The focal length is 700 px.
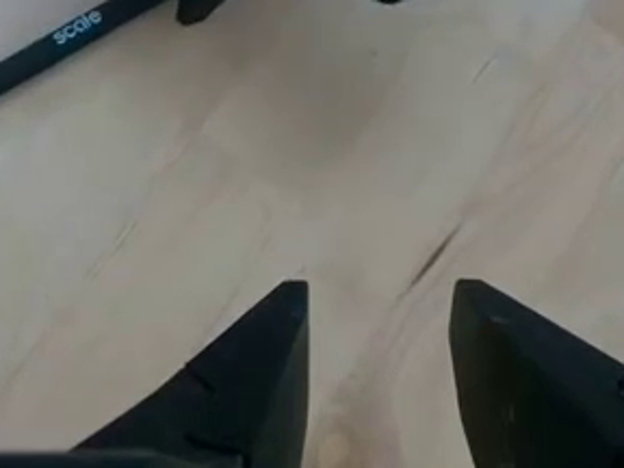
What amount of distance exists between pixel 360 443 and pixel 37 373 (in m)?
0.113

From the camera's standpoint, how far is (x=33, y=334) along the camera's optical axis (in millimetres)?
238

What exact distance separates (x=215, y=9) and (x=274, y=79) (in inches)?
1.31

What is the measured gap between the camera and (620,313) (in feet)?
0.893

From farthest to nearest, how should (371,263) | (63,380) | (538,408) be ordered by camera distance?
(371,263)
(63,380)
(538,408)

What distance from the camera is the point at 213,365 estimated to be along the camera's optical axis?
0.077m

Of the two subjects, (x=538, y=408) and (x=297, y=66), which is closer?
(x=538, y=408)

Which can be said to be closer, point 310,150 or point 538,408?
point 538,408

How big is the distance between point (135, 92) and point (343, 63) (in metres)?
0.079

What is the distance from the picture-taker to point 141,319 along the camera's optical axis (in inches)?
9.60

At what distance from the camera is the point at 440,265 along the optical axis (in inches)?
10.36

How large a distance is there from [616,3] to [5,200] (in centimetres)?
25.4

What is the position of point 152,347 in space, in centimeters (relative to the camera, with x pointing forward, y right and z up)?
(24.3, -5.5, -3.9)

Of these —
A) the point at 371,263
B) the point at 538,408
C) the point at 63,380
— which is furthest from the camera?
the point at 371,263

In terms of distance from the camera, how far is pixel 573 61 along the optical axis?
11.15 inches

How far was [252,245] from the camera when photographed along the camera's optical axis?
253mm

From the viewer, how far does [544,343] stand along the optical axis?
0.081 meters

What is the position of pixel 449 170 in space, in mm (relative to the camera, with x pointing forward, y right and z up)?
(269, 53, 25)

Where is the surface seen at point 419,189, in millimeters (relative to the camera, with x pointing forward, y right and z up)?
(266, 41, 17)

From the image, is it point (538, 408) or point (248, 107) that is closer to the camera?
point (538, 408)

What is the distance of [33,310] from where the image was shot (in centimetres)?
23.9

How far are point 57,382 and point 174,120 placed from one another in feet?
0.325

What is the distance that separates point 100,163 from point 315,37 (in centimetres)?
9.3
